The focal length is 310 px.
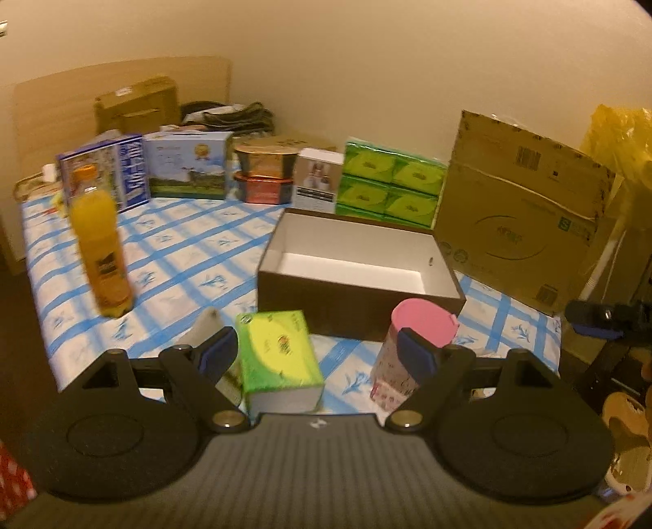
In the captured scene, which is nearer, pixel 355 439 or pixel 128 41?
pixel 355 439

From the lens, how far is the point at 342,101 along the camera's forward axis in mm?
1324

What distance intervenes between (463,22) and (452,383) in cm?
134.5

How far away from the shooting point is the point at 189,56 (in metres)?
1.383

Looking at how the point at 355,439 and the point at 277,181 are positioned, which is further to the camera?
the point at 277,181

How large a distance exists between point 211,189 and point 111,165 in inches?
13.18

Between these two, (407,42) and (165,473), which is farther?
(407,42)

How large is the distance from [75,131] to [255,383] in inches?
60.19

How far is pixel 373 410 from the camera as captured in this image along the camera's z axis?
39.8 centimetres

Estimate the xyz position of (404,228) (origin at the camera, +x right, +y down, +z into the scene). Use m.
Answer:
(0.191, -0.066, 0.660)

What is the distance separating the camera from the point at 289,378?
1.132ft

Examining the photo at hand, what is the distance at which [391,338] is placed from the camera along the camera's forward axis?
1.259 feet

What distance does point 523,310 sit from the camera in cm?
61.7

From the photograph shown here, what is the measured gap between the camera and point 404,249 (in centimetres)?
68.2

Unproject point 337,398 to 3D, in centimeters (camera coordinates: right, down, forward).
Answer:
(2.8, 20.6, 41.3)

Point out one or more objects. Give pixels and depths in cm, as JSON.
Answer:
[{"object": "orange juice bottle", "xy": [102, 252], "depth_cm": 40.8}, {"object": "green tissue pack", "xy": [281, 358], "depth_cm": 36.6}, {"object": "large flattened cardboard carton", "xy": [518, 228], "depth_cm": 59.5}, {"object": "pink-lidded cylindrical container", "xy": [424, 322], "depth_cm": 37.8}, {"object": "blue-checked cloth", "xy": [175, 252], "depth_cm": 66.4}]

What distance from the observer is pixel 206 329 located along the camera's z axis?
374 mm

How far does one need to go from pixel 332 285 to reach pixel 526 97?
3.502 feet
